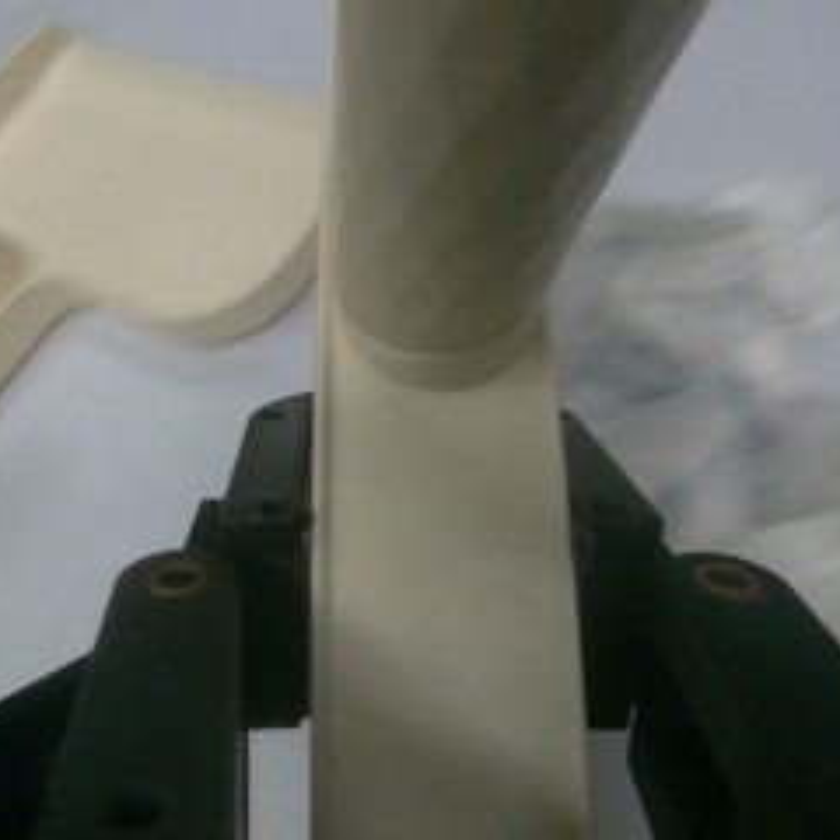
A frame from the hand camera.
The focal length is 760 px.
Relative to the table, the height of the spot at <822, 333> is 0 centimeters.
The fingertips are 7 centimeters off the table.
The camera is 18 centimeters above the table.
